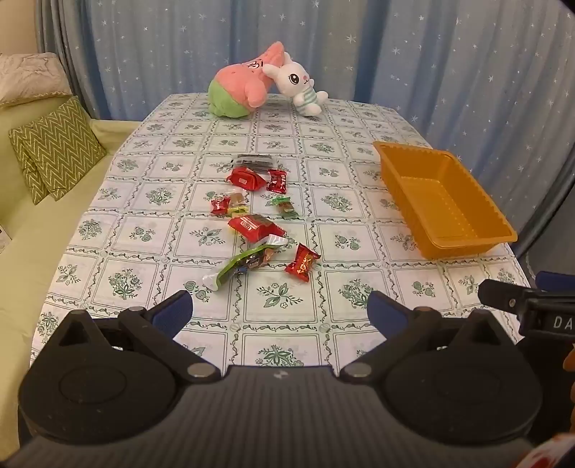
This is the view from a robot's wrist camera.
I need to know: is pixel <132, 111> over 300 centimeters from the camera? True or false? false
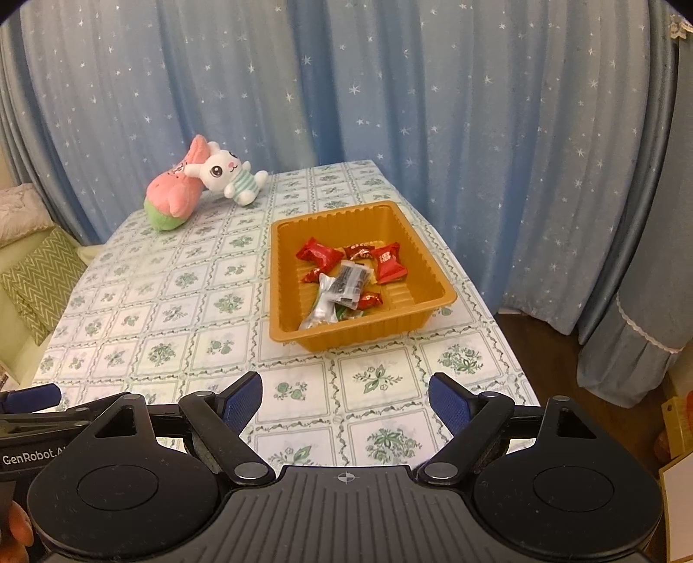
I need to know: is pixel <395, 25> over 40 centimeters from the camera? True or false? true
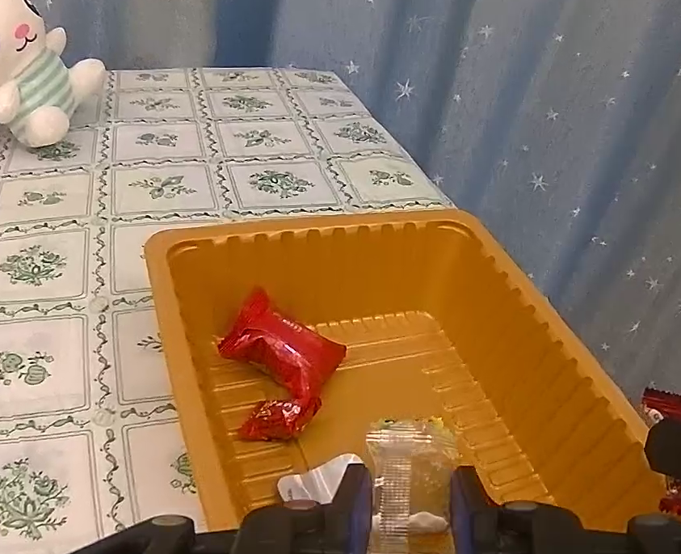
I need to know: is pixel <571, 388> over 17 centimeters from the camera? True or false? true
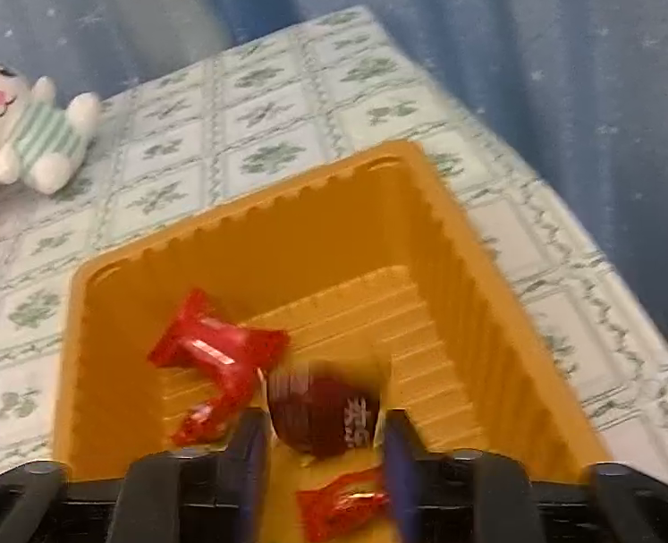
I need to know: is pixel <606, 137> over 120 centimeters from the camera? True or false? false
